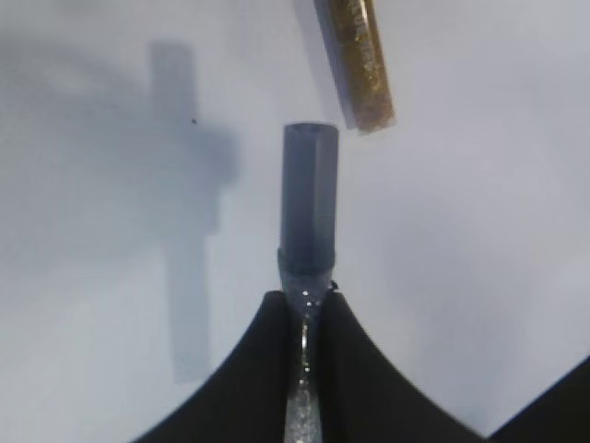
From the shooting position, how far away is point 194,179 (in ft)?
0.535

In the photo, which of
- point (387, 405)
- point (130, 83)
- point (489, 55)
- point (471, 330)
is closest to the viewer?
point (387, 405)

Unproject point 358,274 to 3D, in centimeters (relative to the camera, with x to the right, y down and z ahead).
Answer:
(2.8, 3.0, 19.9)

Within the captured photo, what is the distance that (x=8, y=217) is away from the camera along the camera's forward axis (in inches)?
5.90

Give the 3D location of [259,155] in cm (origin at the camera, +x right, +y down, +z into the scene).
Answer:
(-1.3, -1.9, 16.7)

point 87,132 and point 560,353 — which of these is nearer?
point 87,132

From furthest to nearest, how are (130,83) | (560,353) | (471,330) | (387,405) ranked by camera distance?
1. (560,353)
2. (471,330)
3. (130,83)
4. (387,405)

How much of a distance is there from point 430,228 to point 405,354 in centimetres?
6.7

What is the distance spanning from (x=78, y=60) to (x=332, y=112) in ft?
0.281

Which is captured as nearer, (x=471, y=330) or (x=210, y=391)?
(x=210, y=391)

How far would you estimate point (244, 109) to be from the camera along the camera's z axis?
15.9 cm

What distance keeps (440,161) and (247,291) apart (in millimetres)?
96

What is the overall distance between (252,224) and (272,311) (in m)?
0.073

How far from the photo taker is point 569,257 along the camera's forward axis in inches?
9.18

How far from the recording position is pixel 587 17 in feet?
0.610

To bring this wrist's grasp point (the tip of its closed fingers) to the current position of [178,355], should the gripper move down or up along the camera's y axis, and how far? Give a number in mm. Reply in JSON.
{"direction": "down", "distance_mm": 30}

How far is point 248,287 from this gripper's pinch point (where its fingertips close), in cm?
6.8

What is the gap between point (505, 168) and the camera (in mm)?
201

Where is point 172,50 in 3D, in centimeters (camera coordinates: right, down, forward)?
(-3.9, -5.0, 14.6)

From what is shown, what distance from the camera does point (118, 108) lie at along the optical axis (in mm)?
148

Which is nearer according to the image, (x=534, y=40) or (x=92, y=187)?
(x=92, y=187)

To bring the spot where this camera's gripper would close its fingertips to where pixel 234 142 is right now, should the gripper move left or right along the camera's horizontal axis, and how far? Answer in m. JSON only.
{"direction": "left", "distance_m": 0.024}

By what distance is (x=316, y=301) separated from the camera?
106mm

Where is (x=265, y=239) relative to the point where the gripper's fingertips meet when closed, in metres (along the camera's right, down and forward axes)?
(-0.014, -0.018, 0.059)

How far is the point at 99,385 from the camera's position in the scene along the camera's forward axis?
0.591 feet

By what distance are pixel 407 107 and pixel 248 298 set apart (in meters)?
0.100

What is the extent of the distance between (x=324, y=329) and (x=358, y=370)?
1.7 centimetres
